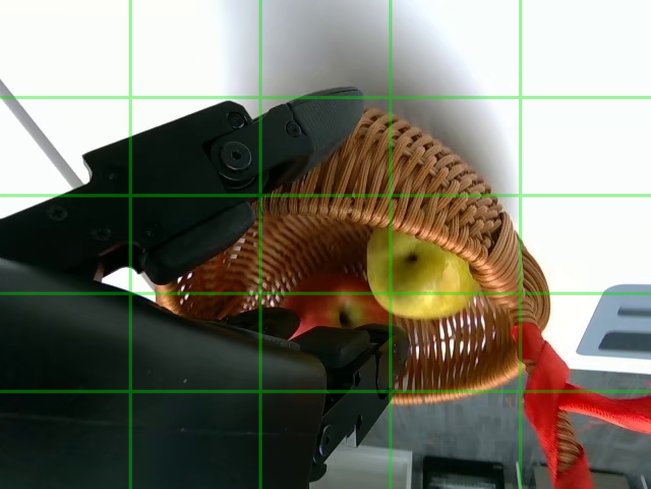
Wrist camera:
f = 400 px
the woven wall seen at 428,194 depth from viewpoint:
16.2 centimetres.
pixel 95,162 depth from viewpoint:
7.8 centimetres.
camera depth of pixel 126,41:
21.4 centimetres.
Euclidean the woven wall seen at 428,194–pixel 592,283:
20.6 centimetres.
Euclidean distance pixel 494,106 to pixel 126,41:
19.7 centimetres.
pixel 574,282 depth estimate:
29.4 centimetres.
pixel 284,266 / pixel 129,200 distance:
19.9 centimetres.
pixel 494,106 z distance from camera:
20.1 centimetres.
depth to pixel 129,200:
7.8 centimetres.
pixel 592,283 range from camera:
29.1 centimetres.
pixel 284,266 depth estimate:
27.5 centimetres.
